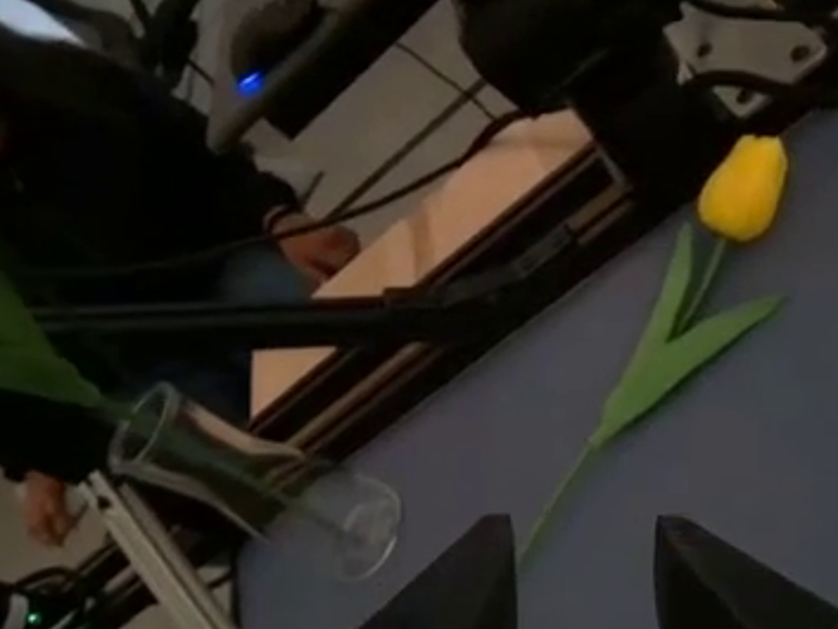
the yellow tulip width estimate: 3.0 centimeters.
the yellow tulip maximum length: 4.5 centimeters.
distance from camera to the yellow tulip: 33.3 centimeters.
